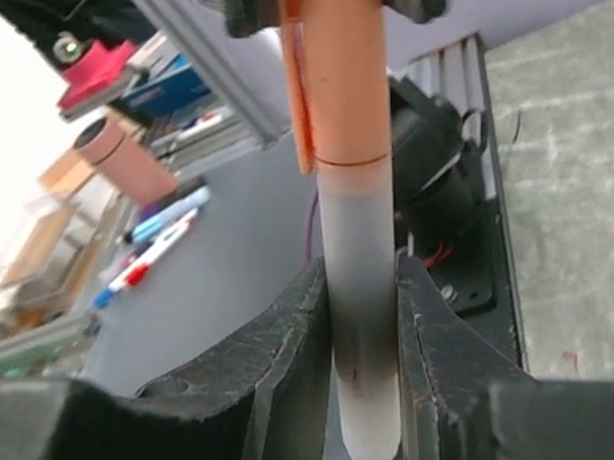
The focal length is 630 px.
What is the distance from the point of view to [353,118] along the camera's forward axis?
0.107 m

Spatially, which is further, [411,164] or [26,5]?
[26,5]

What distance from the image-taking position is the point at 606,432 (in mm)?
31

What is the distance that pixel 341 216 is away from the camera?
11.8cm

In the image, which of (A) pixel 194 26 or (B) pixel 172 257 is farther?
(B) pixel 172 257

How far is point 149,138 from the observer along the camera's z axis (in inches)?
43.31

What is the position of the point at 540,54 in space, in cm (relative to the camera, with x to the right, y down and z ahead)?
(25.1, -18.9, 63.8)

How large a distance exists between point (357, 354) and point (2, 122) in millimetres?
2583

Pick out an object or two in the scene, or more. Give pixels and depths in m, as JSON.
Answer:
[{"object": "orange pen cap", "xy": [337, 37], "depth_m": 0.098}, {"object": "white pen", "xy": [365, 338], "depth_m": 0.132}]

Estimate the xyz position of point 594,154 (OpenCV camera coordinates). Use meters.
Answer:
(0.248, -0.065, 0.510)

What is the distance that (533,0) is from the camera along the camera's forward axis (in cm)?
67.9

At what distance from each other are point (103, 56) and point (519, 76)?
0.968 metres

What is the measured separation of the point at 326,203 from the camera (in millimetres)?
119

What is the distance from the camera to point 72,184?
219.4 cm

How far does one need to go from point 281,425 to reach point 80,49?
140.0cm

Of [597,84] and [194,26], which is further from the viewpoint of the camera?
[194,26]

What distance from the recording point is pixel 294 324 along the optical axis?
0.100 m

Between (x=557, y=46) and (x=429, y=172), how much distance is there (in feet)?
0.955
